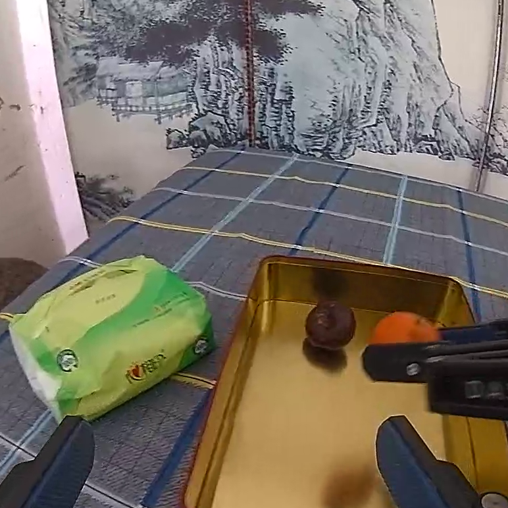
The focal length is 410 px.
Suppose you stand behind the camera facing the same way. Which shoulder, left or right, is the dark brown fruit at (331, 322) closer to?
right
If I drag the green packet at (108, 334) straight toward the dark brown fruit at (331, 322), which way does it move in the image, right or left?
right
